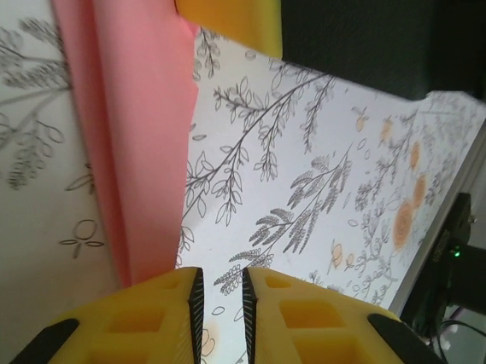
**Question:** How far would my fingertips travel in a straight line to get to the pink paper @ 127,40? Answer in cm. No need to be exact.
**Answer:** 7cm

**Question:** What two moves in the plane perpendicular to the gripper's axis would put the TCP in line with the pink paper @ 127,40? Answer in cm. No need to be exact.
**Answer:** left: 2cm; up: 6cm

